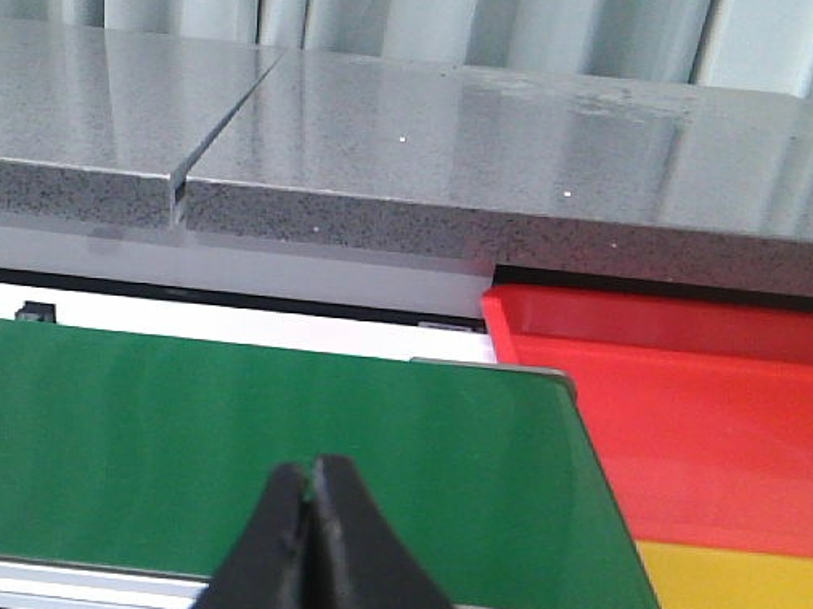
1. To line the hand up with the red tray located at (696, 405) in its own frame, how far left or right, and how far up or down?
right: 236 millimeters; down: 154 millimeters
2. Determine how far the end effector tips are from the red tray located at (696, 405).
432 millimeters
